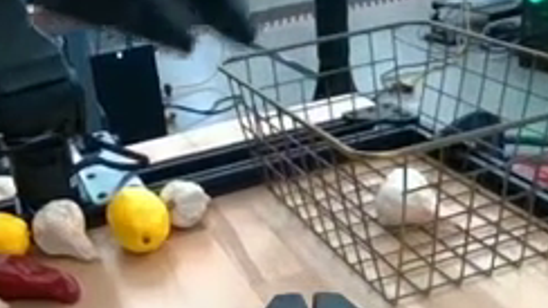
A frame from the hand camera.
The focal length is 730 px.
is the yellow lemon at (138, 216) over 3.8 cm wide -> Yes.
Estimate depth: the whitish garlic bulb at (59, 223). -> About 62 cm.
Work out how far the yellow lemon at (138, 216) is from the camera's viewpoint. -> About 60 cm.
